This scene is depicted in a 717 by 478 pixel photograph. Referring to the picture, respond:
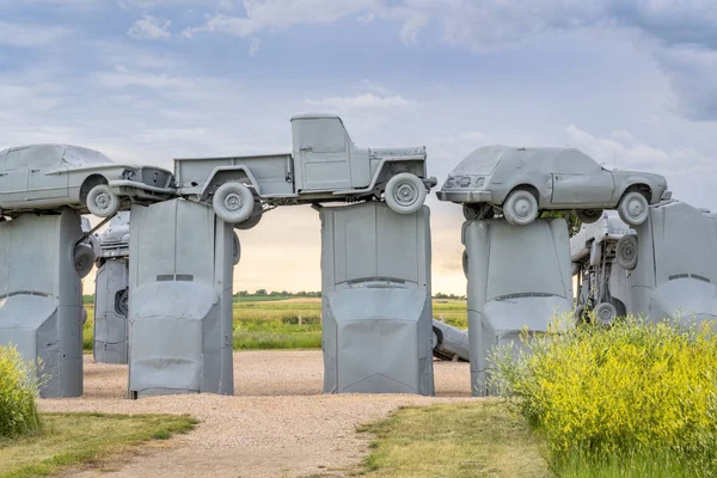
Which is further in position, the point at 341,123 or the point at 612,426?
the point at 341,123

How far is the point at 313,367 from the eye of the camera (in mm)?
26812

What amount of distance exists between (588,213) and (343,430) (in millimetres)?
8442

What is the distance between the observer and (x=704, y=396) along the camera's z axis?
966 centimetres

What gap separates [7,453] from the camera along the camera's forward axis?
12.5m

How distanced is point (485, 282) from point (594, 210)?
282 centimetres

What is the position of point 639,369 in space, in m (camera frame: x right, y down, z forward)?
(3.08, 1.43, 11.23)

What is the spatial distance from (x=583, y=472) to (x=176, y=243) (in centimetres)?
1147

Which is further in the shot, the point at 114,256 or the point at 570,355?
the point at 114,256

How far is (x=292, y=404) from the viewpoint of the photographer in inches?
644

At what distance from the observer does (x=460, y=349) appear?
27516 mm

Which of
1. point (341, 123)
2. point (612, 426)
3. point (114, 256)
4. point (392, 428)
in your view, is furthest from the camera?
point (114, 256)

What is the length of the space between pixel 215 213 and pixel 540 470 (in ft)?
32.9

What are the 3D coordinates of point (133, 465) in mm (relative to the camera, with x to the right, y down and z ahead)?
(-2623, 2637, 11953)

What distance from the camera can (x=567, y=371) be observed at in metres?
11.3

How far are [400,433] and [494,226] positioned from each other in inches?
260

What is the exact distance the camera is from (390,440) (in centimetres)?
1316

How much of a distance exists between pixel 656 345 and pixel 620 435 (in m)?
2.65

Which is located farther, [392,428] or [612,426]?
[392,428]

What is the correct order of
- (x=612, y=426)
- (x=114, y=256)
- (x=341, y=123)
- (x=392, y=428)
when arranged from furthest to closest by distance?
(x=114, y=256) → (x=341, y=123) → (x=392, y=428) → (x=612, y=426)

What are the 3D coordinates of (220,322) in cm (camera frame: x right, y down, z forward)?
(-257, 155, 1914)

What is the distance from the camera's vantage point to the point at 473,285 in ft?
63.4

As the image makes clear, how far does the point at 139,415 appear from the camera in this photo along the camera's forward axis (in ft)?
51.1
